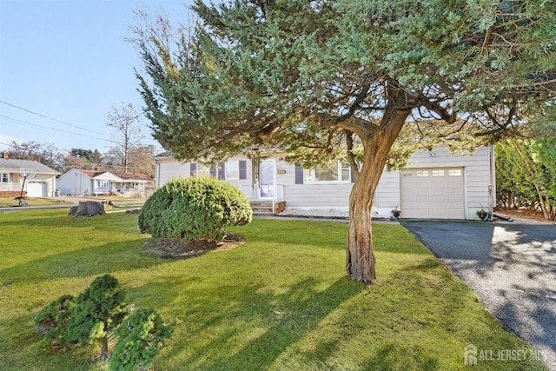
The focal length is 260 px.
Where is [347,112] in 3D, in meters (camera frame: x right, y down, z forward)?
(0.85, -0.90, 3.28)

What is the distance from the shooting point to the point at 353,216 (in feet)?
13.4

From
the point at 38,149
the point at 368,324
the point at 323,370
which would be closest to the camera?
the point at 323,370

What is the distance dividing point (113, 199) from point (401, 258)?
32295 mm

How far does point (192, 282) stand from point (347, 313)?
247 cm

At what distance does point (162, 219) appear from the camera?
5934mm

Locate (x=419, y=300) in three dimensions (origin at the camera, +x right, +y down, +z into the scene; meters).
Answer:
(1.90, 1.55, 3.57)

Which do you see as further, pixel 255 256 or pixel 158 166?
pixel 158 166

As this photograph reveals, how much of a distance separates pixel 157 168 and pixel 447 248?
13981mm

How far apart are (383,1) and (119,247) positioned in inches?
279

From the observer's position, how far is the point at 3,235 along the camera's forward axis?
7.53 metres

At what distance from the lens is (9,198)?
947 inches

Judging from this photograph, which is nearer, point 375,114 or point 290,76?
point 290,76

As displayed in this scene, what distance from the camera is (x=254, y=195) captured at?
13.4 metres

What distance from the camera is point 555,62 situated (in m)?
1.62

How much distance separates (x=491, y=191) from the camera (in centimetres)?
1069

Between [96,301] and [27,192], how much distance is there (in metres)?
38.1

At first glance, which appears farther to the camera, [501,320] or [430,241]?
[430,241]

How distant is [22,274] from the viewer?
4508mm

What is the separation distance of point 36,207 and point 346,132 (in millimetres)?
21363

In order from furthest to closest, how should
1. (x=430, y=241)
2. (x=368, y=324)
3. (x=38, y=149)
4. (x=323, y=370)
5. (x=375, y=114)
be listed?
(x=38, y=149) > (x=430, y=241) > (x=375, y=114) > (x=368, y=324) > (x=323, y=370)

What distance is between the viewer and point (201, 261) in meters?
5.38

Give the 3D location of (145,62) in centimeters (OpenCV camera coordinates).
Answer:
(-144, -133, 288)
